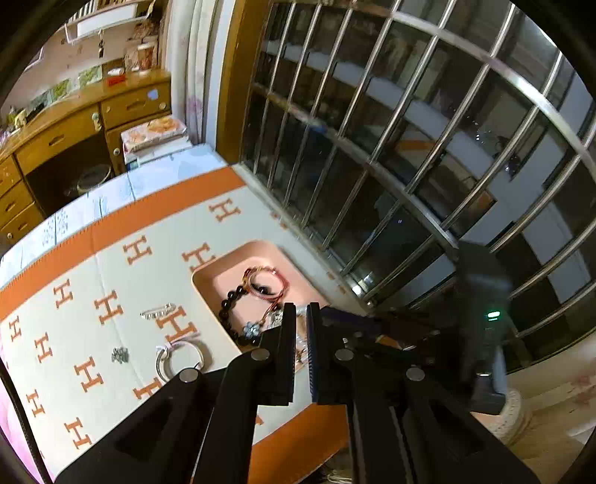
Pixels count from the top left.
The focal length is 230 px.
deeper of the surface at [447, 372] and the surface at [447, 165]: the surface at [447, 165]
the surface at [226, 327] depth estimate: 28.1 centimetres
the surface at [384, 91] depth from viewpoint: 40.3 centimetres
